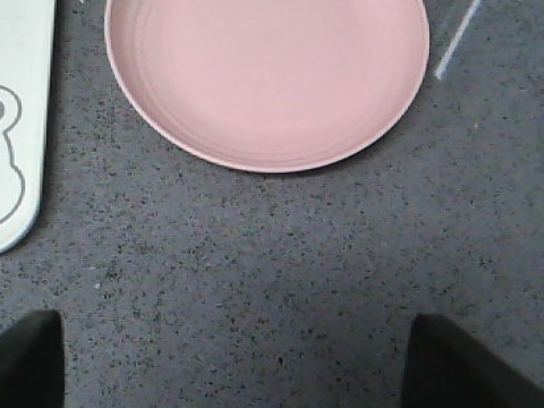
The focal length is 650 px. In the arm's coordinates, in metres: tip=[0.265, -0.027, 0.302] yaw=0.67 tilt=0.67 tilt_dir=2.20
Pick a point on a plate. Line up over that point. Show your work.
Plate: at (267, 33)
Where the gripper would land: (217, 388)
Offset right in the image ≈ 0.027 m
Offset up in the image ≈ 0.220 m
Image right, in the arm's axes = (cos(yaw), sin(yaw)) = (cos(0.67), sin(0.67)) = (0.784, 0.621)
Image up, in the arm's axes = (-sin(yaw), cos(yaw)) = (-0.621, 0.784)
Move = offset right · image right + offset up · image up = 0.027 · (0.784, 0.621) + 0.220 · (-0.621, 0.784) = (-0.115, 0.189) m
Target = tip + move = (0.265, -0.027) + (-0.115, 0.189) = (0.150, 0.162) m
Distance to move = √((-0.115)² + 0.189²) = 0.221 m
Already lined up (within 0.02 m)? 0.221 ≥ 0.02, so no
